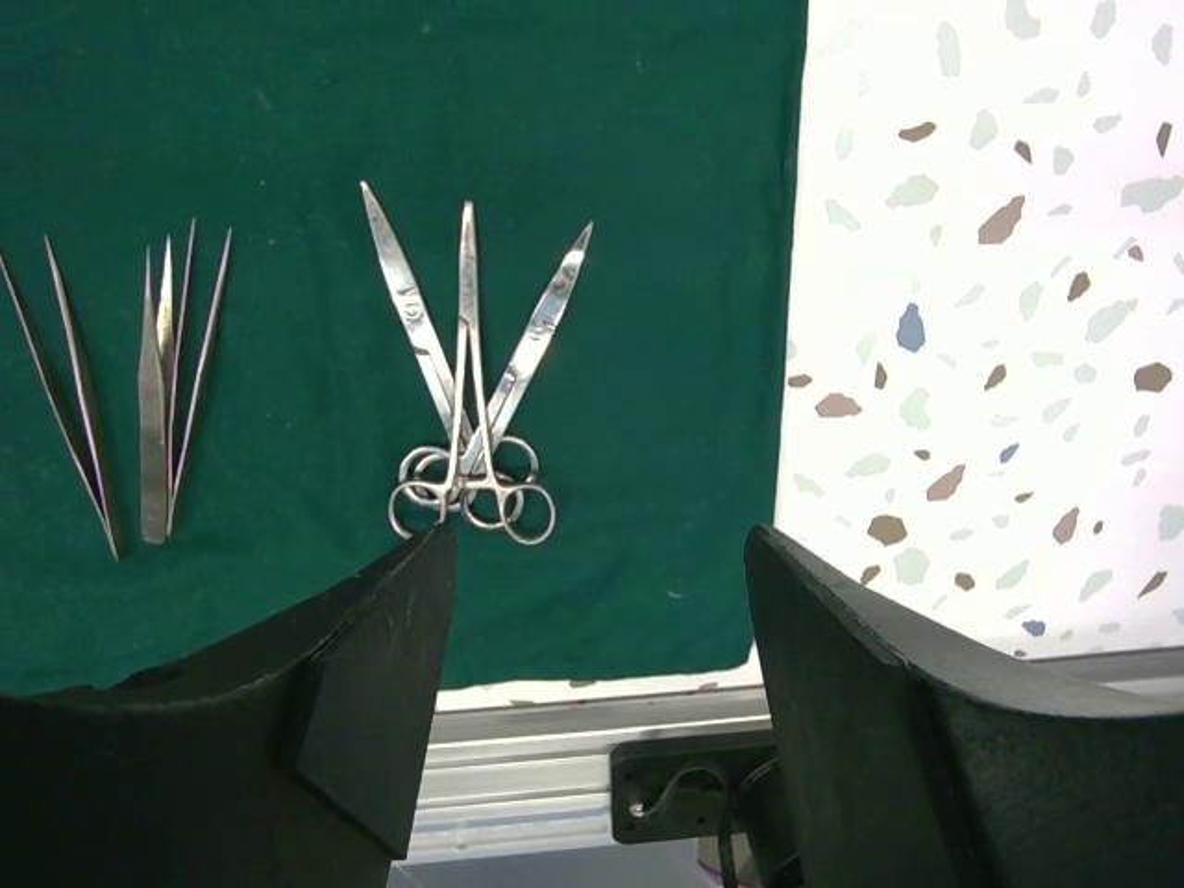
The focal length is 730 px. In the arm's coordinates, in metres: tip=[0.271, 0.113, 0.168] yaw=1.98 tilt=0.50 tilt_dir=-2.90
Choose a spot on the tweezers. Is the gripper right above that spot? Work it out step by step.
Tweezers: at (161, 467)
Spot straight below the gripper: (568, 353)
Offset right in the image ≈ -0.167 m
Offset up in the image ≈ -0.042 m
Image right, in the arm's axes = (cos(yaw), sin(yaw)) = (cos(1.98), sin(1.98)) = (-0.398, 0.917)
Image up, in the arm's axes = (-sin(yaw), cos(yaw)) = (-0.917, -0.398)
Move = offset right × image right + offset up × image up = -0.167 × (-0.398, 0.917) + (-0.042) × (-0.917, -0.398) = (0.105, -0.136) m
Target = tip + move = (0.271, 0.113) + (0.105, -0.136) = (0.376, -0.023) m
Distance to move = √(0.105² + (-0.136)²) = 0.172 m
Lined up (within 0.02 m)? 0.172 ≥ 0.02, so no
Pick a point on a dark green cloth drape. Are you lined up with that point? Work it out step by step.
Dark green cloth drape: at (642, 119)
Spot straight below the gripper: (568, 353)
Offset right in the image ≈ 0.028 m
Offset up in the image ≈ 0.087 m
Image right, in the arm's axes = (cos(yaw), sin(yaw)) = (cos(1.98), sin(1.98)) = (-0.398, 0.917)
Image up, in the arm's axes = (-sin(yaw), cos(yaw)) = (-0.917, -0.398)
Move = offset right × image right + offset up × image up = 0.028 × (-0.398, 0.917) + 0.087 × (-0.917, -0.398) = (-0.091, -0.009) m
Target = tip + move = (0.271, 0.113) + (-0.091, -0.009) = (0.180, 0.104) m
Distance to move = √((-0.091)² + (-0.009)²) = 0.091 m
Lined up (within 0.02 m)? 0.091 ≥ 0.02, so no
